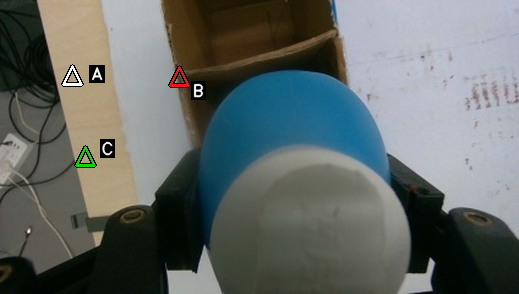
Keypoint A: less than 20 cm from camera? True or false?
False.

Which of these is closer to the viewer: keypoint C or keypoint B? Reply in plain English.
Keypoint B is closer.

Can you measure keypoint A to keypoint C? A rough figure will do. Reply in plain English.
11 cm or so.

